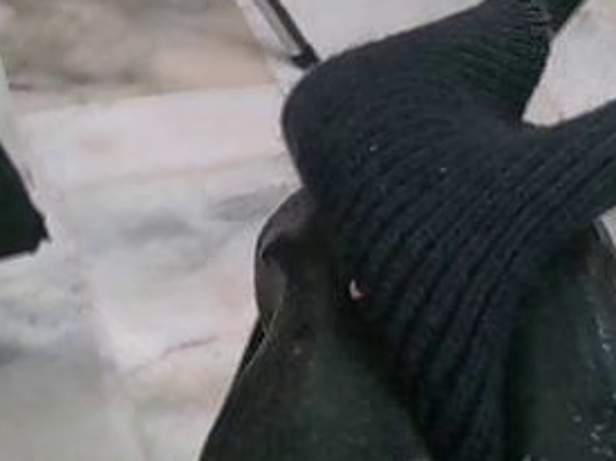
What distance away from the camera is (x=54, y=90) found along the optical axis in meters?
1.023

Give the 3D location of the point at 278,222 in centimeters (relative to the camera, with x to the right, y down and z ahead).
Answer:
(-0.3, -0.1, 9.1)

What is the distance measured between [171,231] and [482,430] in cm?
90.5

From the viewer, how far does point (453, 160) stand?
0.213 ft

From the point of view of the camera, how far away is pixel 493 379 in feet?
0.199

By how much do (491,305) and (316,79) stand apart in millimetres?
30

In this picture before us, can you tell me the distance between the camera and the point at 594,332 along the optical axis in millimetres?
61

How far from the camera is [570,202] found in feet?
0.217

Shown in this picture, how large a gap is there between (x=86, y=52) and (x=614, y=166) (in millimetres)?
1041

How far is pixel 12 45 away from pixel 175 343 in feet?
1.377

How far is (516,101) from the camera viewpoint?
0.299ft

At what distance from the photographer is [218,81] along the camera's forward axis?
1.049m

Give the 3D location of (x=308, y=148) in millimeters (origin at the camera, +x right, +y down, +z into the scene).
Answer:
(0, -6, 71)

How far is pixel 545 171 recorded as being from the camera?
65 mm

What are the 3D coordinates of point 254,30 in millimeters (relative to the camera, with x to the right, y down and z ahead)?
(-65, -245, 1092)

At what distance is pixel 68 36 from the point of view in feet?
3.480

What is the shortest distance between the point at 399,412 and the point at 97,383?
2.770 feet
